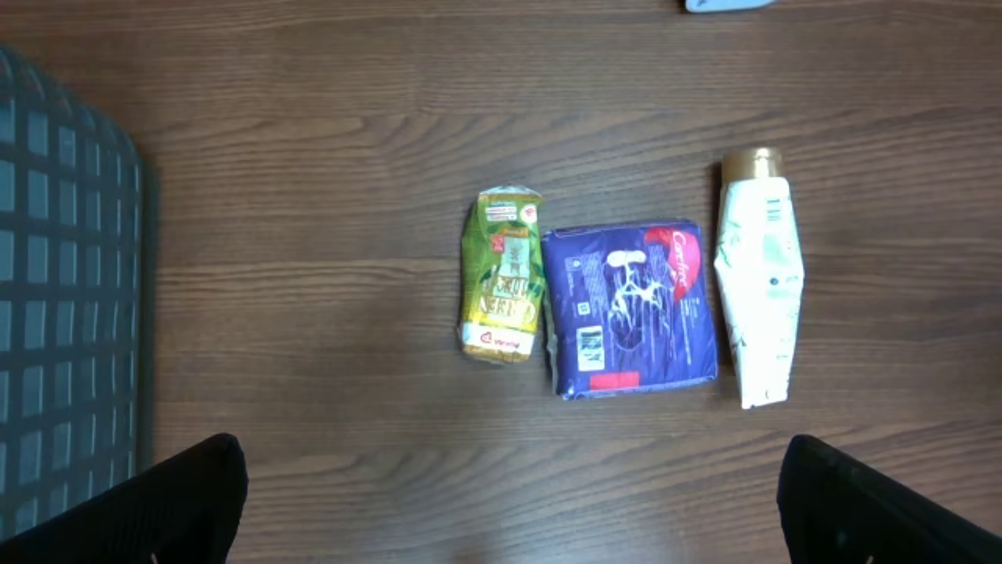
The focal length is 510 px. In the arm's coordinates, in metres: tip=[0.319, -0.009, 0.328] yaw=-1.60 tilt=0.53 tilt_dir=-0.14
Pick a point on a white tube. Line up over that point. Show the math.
White tube: pixel (760, 260)
Going straight down, the gripper lands at: (476, 353)
Gap right in the picture ≈ 0.229 m
Gap up in the picture ≈ 0.076 m
Picture right, in the arm's axes = (cos(yaw), sin(yaw)) = (cos(-1.60), sin(-1.60)) = (-0.029, -1.000)
Picture up, in the arm's axes = (-sin(yaw), cos(yaw)) = (1.000, -0.029)
Move = gap right · picture right + gap up · picture up = 0.229 · (-0.029, -1.000) + 0.076 · (1.000, -0.029) = (0.069, -0.231) m
Goal = tip + move = (0.319, -0.009) + (0.069, -0.231) = (0.388, -0.240) m
Distance to move = √(0.069² + (-0.231)²) = 0.241 m
Lined up already (within 0.02 m)? 0.241 ≥ 0.02, so no
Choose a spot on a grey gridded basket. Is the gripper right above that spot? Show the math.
Grey gridded basket: pixel (74, 190)
Going straight down, the gripper lands at: (476, 353)
Gap right in the picture ≈ -0.249 m
Gap up in the picture ≈ 0.104 m
Picture right, in the arm's axes = (cos(yaw), sin(yaw)) = (cos(-1.60), sin(-1.60)) = (-0.029, -1.000)
Picture up, in the arm's axes = (-sin(yaw), cos(yaw)) = (1.000, -0.029)
Move = gap right · picture right + gap up · picture up = -0.249 · (-0.029, -1.000) + 0.104 · (1.000, -0.029) = (0.111, 0.246) m
Goal = tip + move = (0.319, -0.009) + (0.111, 0.246) = (0.430, 0.237) m
Distance to move = √(0.111² + 0.246²) = 0.270 m
Lined up (within 0.02 m)? 0.270 ≥ 0.02, so no
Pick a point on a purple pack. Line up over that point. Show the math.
Purple pack: pixel (631, 345)
Going straight down, the gripper lands at: (476, 353)
Gap right in the picture ≈ 0.113 m
Gap up in the picture ≈ 0.008 m
Picture right, in the arm's axes = (cos(yaw), sin(yaw)) = (cos(-1.60), sin(-1.60)) = (-0.029, -1.000)
Picture up, in the arm's axes = (-sin(yaw), cos(yaw)) = (1.000, -0.029)
Move = gap right · picture right + gap up · picture up = 0.113 · (-0.029, -1.000) + 0.008 · (1.000, -0.029) = (0.005, -0.113) m
Goal = tip + move = (0.319, -0.009) + (0.005, -0.113) = (0.324, -0.122) m
Distance to move = √(0.005² + (-0.113)²) = 0.113 m
Lined up already (within 0.02 m)? 0.113 ≥ 0.02, so no
